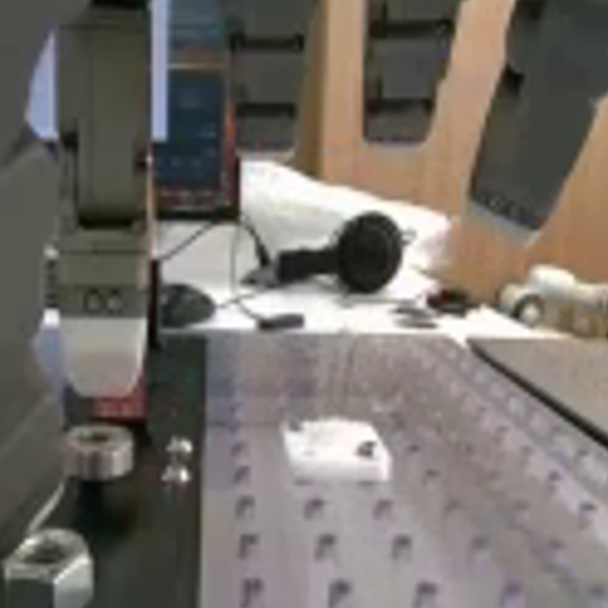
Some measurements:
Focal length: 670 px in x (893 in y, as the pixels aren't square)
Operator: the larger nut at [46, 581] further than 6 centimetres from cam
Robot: Yes.
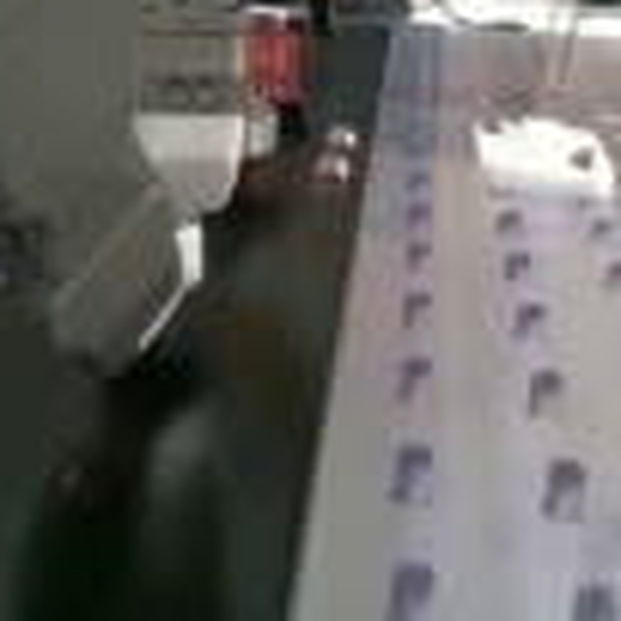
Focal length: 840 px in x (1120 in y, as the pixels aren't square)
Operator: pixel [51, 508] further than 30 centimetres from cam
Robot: No.
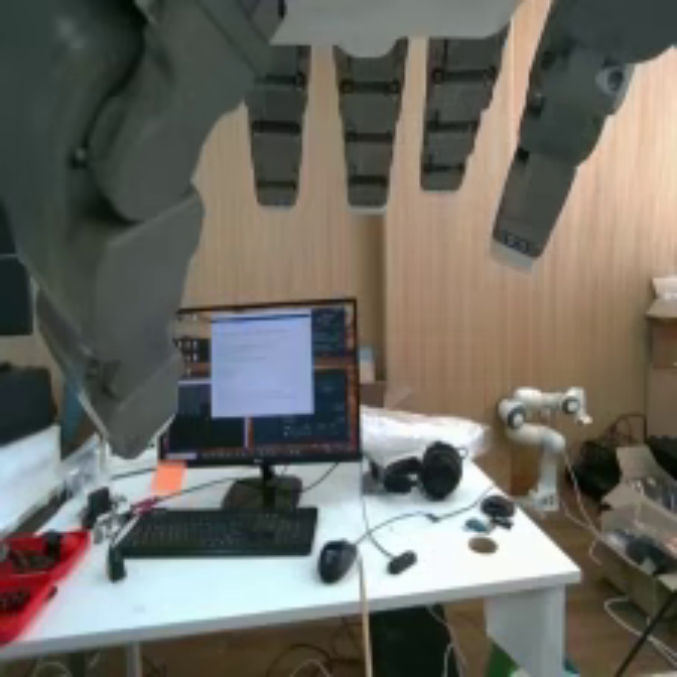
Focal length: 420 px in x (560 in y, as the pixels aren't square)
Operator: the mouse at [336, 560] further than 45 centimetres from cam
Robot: Yes.
